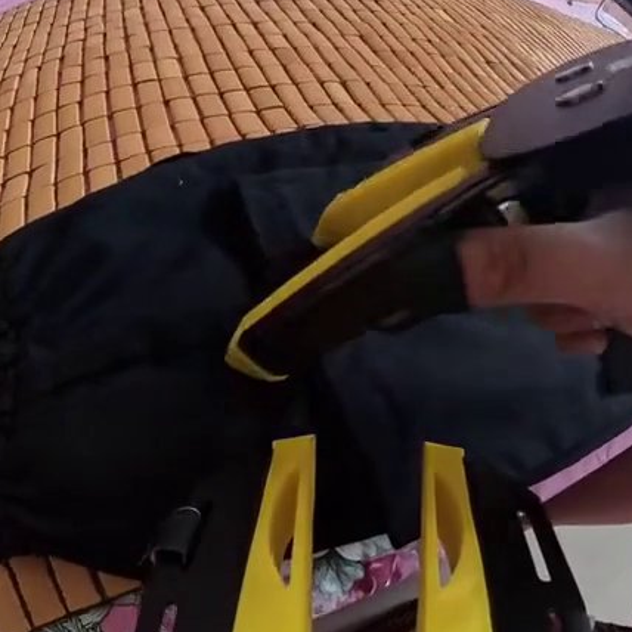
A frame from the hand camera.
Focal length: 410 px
- the point at (581, 421) depth from viewpoint: 229 millimetres.
- closer: the point at (179, 210) or the point at (483, 446): The point at (483, 446).
- the point at (105, 369) camera range: 195 millimetres.
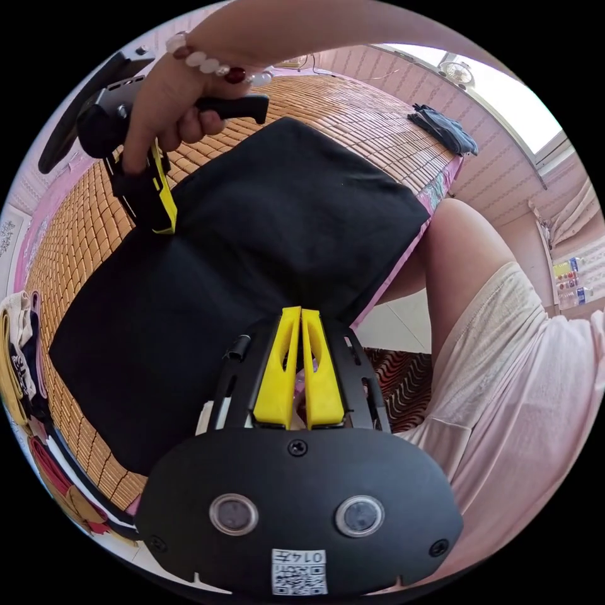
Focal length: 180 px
- the point at (274, 230) depth from viewpoint: 179 millimetres.
- closer: the point at (353, 286) or the point at (230, 411): The point at (230, 411).
- the point at (209, 208) camera range: 172 millimetres.
